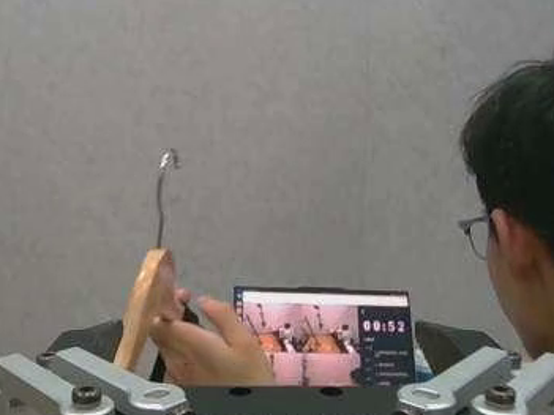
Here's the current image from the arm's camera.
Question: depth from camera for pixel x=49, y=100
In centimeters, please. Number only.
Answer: 133.5

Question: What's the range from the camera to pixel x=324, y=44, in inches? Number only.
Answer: 55.2

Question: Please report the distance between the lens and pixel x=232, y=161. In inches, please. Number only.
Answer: 54.4

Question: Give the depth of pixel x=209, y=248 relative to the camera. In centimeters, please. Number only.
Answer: 138.0

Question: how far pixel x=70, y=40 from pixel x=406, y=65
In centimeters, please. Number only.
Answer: 75.9

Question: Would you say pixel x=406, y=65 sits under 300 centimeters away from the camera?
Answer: yep

